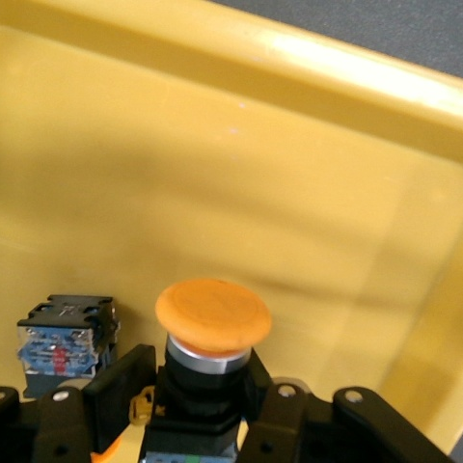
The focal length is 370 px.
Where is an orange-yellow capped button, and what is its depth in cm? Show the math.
Position in the image: (213, 323)
Edges: (156, 306), (270, 329)
Span in the image = sqrt((270 - 156)**2 + (329 - 306)**2) = 116 px
Physical span ~ 3.8 cm
Distance = focal length * physical span / span in the image = 370 * 3.8 / 116 = 12.1 cm
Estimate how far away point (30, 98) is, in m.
0.157
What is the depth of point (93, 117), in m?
0.158
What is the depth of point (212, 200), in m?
0.165
